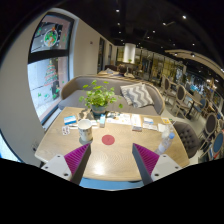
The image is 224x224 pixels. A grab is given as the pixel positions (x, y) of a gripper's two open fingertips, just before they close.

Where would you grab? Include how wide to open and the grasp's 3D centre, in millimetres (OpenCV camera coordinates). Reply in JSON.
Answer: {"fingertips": [[78, 131], [92, 129]], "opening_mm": 90, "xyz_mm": [-162, 114, 500]}

